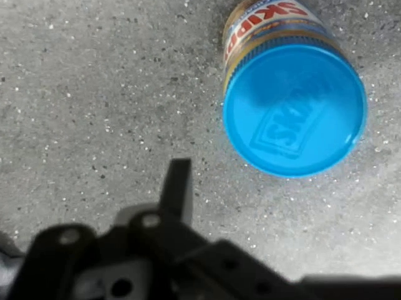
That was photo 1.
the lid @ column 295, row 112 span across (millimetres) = 72
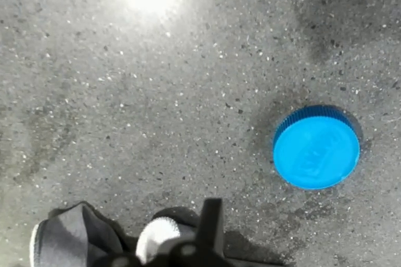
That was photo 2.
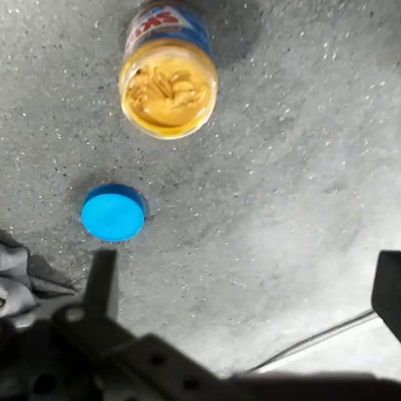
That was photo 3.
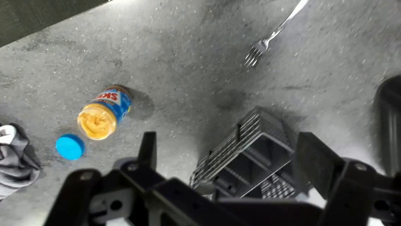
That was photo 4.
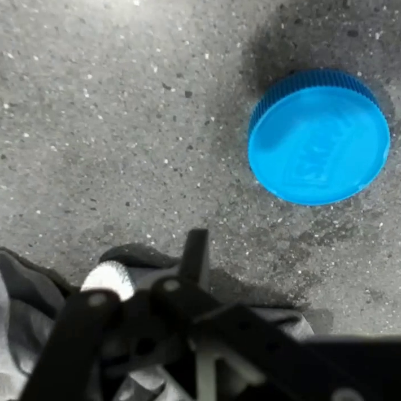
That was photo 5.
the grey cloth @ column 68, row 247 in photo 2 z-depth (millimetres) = 348
